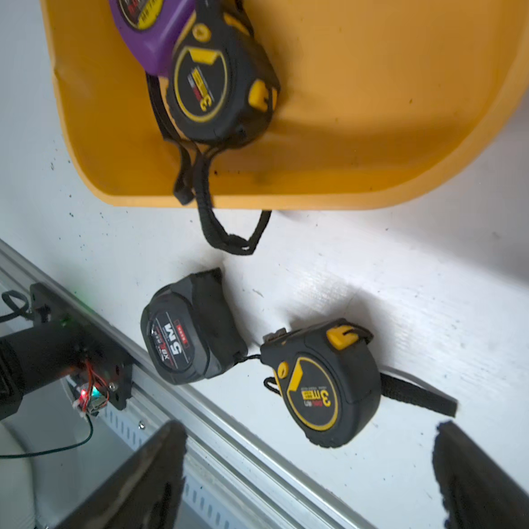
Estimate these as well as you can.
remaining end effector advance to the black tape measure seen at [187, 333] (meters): 0.11
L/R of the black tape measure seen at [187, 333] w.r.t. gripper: left
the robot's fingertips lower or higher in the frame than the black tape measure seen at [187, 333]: lower
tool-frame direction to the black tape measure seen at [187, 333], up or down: down
